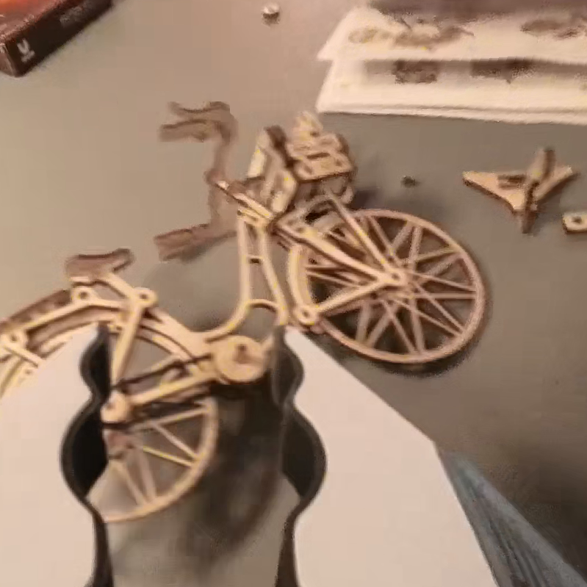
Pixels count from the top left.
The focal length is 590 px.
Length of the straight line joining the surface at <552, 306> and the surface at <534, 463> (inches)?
2.5 inches.

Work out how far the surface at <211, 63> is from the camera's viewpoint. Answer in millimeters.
356 millimeters.

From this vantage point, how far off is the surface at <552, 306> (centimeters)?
22.7 centimeters.

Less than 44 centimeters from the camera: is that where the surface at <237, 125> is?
Yes.

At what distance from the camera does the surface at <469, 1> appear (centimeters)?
31.9 centimeters.

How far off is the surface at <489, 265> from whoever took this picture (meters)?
0.242 meters.

